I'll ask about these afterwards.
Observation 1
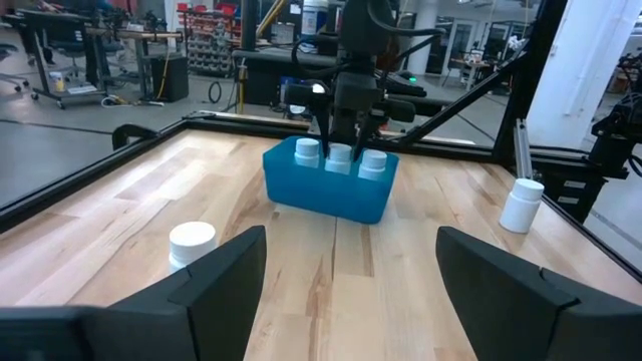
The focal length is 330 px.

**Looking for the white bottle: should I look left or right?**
right

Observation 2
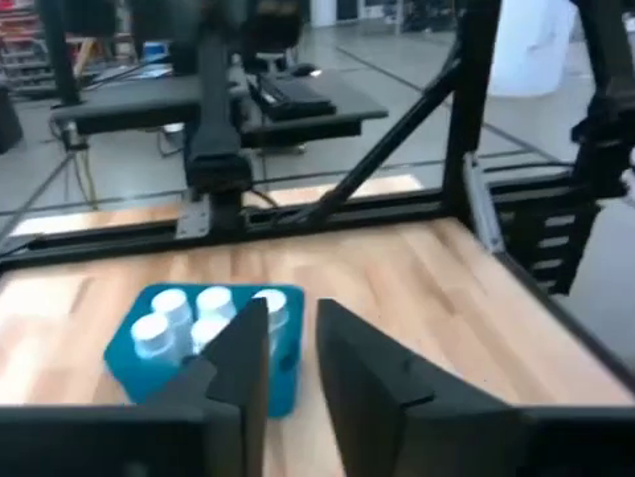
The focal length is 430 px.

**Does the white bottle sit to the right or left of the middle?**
left

